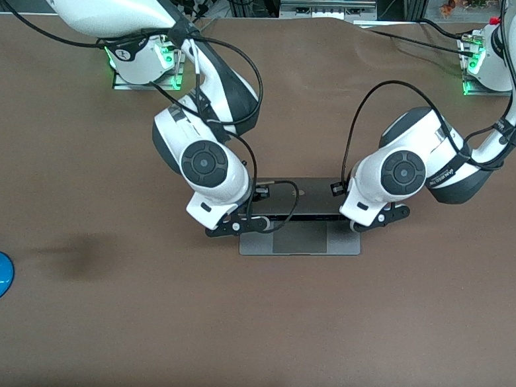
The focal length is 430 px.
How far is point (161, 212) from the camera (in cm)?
113.1
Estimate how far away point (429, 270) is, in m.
1.08
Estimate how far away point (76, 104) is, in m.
1.24
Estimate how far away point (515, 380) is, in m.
1.00
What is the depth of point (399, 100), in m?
1.24
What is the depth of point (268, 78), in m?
1.25
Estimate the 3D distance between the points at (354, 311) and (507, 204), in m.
0.50
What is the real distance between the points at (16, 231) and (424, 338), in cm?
106.8
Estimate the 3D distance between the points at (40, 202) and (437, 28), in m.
1.24
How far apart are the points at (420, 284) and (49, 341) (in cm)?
90.1
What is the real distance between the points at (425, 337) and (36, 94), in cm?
127.1
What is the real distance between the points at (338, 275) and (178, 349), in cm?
42.1
